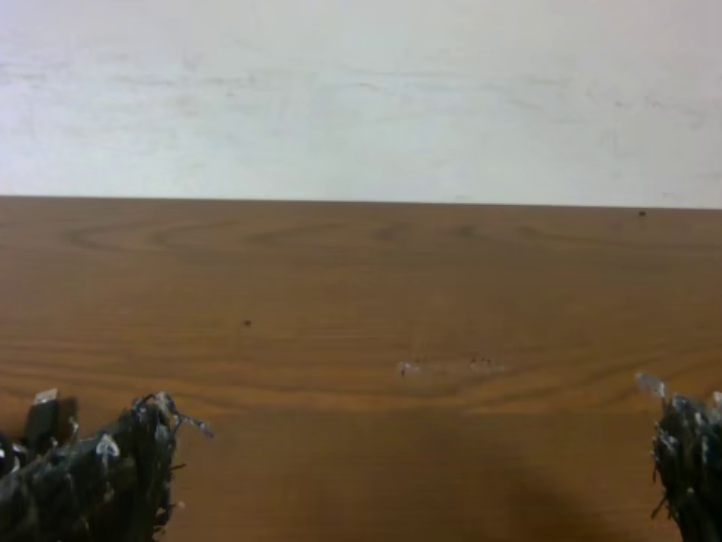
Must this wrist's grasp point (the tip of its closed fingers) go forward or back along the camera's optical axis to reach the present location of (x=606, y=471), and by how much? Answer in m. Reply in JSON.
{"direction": "forward", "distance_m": 0.183}

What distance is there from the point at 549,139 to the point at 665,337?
0.930ft

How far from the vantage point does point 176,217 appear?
58.2 centimetres

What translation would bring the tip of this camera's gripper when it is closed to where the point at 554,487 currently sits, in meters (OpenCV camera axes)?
(0.103, 0.090, 0.177)

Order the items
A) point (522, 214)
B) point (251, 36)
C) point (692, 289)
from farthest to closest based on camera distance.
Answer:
point (522, 214), point (251, 36), point (692, 289)

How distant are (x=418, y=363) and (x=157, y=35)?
0.45m

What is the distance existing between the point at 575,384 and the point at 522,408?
0.165 ft

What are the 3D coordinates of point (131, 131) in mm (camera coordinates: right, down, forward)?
(-265, -162, 589)

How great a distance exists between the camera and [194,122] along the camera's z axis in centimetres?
58.0

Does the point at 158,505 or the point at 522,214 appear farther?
the point at 522,214

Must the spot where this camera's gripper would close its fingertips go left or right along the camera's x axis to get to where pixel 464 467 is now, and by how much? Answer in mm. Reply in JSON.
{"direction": "right", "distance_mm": 53}

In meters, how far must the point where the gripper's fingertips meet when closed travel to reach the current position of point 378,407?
0.24

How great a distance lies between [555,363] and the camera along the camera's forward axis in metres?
0.36

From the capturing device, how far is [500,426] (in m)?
0.31

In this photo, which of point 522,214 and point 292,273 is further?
point 522,214

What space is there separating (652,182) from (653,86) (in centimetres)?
12.0

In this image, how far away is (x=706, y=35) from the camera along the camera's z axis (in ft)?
1.65

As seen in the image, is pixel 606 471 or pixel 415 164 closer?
pixel 606 471

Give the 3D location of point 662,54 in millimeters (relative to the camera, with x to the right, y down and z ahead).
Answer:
(338, -242, 515)

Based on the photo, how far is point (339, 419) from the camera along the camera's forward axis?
0.32 m

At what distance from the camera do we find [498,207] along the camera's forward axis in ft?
2.00

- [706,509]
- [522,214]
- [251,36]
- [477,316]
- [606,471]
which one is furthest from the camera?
[522,214]

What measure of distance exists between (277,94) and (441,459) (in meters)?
0.44

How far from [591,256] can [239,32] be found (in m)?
0.44

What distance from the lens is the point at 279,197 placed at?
0.62 metres

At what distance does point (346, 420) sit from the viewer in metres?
0.32

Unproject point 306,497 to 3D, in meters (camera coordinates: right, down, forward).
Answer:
(-0.030, 0.125, 0.272)
